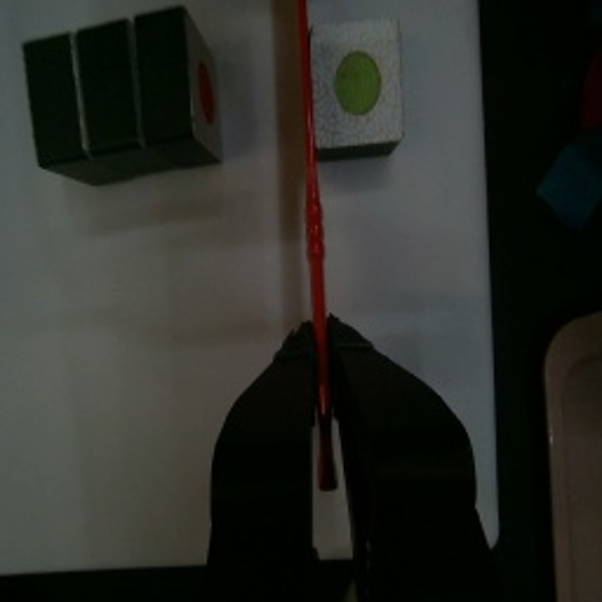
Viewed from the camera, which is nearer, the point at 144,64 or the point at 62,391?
the point at 144,64

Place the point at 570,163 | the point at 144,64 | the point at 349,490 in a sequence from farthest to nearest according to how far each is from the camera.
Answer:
the point at 570,163
the point at 144,64
the point at 349,490

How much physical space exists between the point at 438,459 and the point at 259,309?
0.114 m

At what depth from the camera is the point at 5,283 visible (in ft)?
0.595

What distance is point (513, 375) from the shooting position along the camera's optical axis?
0.166m

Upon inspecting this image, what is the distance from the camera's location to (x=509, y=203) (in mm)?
161

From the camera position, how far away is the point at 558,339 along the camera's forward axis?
0.520 ft

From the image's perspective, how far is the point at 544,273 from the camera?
16.2 centimetres

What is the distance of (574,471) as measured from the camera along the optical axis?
16.5cm

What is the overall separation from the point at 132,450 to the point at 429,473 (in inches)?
6.27

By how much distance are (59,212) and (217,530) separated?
0.160m

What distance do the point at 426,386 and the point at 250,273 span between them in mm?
103

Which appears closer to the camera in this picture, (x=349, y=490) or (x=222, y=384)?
(x=349, y=490)

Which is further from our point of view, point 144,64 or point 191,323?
point 191,323

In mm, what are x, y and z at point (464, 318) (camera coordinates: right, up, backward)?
(73, -6, -166)

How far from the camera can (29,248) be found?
179 mm

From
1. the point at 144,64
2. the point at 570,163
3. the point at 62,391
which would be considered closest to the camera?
the point at 144,64

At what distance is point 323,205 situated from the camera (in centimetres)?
16.7

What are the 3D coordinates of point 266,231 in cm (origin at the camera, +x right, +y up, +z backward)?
(-1.7, 2.4, -17.0)

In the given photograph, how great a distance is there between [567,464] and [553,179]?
9.6 cm

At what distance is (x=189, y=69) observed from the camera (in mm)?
133

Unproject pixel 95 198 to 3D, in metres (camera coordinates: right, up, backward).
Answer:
(-0.100, 0.037, -0.175)
